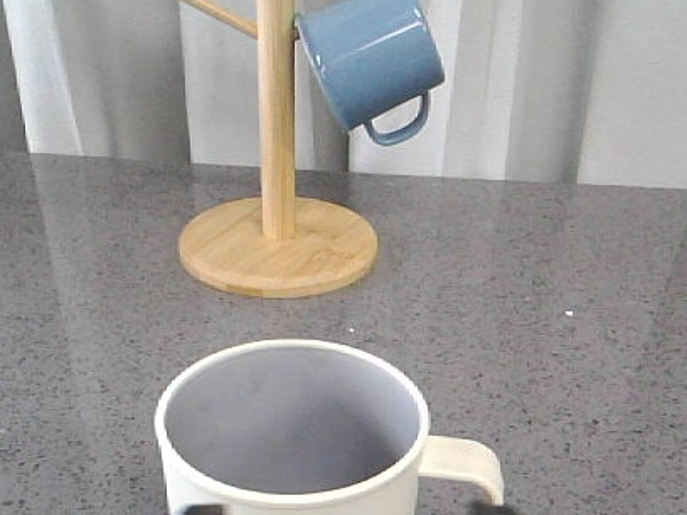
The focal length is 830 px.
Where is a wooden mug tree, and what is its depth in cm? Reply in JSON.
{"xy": [276, 244], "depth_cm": 53.8}
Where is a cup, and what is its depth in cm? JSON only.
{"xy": [303, 435], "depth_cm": 30.5}
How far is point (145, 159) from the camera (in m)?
0.707
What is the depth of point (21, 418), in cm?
40.1
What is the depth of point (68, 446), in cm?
38.6
